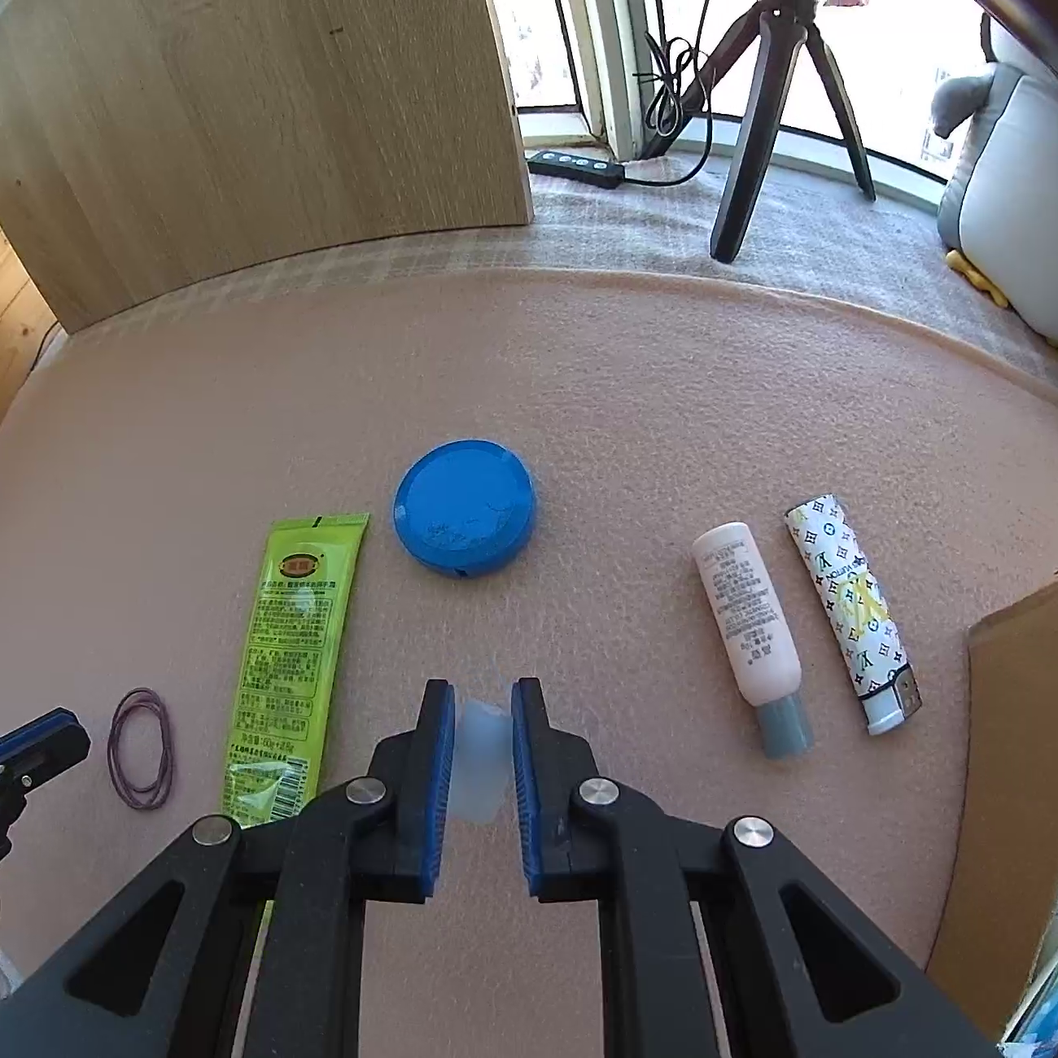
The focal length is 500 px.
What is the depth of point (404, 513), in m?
0.18
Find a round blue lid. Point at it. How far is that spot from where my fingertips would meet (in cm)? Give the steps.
Where the fingertips would meet: at (485, 704), depth ≈ 12.9 cm
Round blue lid: at (467, 504), depth ≈ 17.1 cm
Forward = object depth − fingertip depth = 17.1 − 12.9 = 4.2 cm
Right of the fingertips ≈ -0.6 cm
Down from the fingertips ≈ -5.7 cm
Total distance = √(forward² + right² + down²) = √(4.2² + (-0.6)² + (-5.7)²) = 7.1 cm
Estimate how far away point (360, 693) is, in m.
0.17
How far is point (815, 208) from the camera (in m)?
0.21
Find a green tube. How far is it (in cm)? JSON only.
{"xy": [304, 585], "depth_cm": 18.1}
